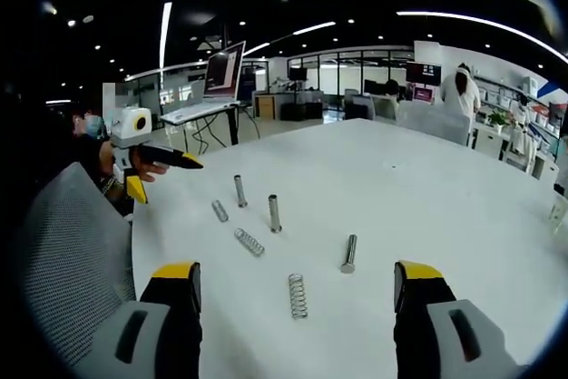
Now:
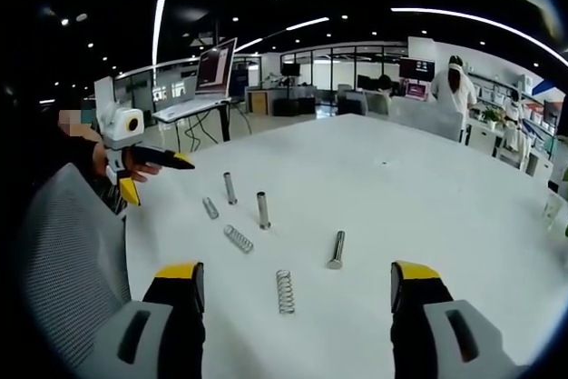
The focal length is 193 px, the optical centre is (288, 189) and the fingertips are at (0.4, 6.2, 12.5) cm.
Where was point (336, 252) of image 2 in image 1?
[348, 255]
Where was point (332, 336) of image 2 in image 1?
[344, 340]
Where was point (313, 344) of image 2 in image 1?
[325, 348]
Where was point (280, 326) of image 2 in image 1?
[291, 330]
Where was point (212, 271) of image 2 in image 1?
[220, 273]
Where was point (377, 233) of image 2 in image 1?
[386, 236]
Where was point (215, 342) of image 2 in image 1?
[216, 344]
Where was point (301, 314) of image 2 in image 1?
[313, 318]
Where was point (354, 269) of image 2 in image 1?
[366, 273]
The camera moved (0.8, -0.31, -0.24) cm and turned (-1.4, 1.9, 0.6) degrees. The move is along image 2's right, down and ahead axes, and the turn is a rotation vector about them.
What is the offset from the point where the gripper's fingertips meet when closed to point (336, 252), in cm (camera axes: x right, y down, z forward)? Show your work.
Same point in image 1: (348, 255)
Lens distortion: small
Corrected for the turn = (348, 255) rotated by (1.4, -1.9, -0.6) degrees = (341, 249)
Shift in x = 341 - 336 = 5 px, too small to triangulate
Depth by eye: about 24.5 cm
Right of the camera: about 6.4 cm
Down from the camera: about 8.4 cm
Offset = (right, down, depth) - fingertips = (6.4, 8.4, 24.5) - (0.4, 6.2, 12.5) = (6.0, 2.2, 12.0) cm
If I closed now, would that point be between the fingertips? no
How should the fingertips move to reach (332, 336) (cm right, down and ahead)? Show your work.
Same point in image 1: (344, 340)
Lens distortion: too large to triangulate
Depth by eye: about 14.6 cm
Right of the camera: about 4.3 cm
Down from the camera: about 14.5 cm
Offset = (right, down, depth) - fingertips = (4.3, 14.5, 14.6) - (0.4, 6.2, 12.5) = (3.9, 8.3, 2.1) cm
If I closed now, would that point be between the fingertips? no
